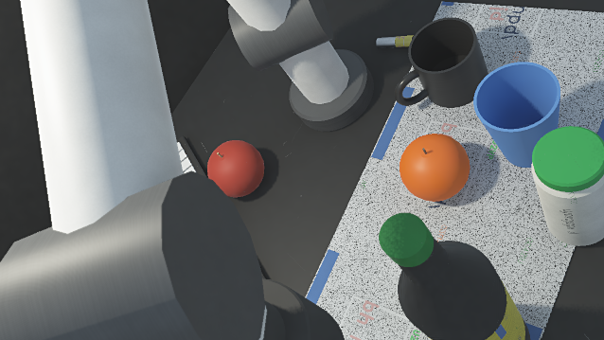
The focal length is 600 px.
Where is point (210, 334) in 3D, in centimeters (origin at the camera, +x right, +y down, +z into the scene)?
(-3.7, 6.7, 23.8)

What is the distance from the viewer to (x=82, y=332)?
0.239 m

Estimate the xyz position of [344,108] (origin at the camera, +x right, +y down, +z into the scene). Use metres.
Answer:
(0.054, -0.079, 0.776)

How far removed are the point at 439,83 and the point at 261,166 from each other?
0.249m

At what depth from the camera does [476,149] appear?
70.8cm

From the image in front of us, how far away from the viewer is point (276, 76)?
0.901m

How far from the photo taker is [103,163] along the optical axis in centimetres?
26.4

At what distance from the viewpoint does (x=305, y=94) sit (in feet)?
2.577

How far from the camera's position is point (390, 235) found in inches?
14.69

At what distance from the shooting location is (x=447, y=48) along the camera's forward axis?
761 millimetres

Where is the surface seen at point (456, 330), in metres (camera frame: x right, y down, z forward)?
(0.112, 0.116, 0.437)

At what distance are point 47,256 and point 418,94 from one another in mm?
571

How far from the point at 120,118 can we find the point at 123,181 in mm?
31

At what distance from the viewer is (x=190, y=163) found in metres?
0.873

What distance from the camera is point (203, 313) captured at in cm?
23.9
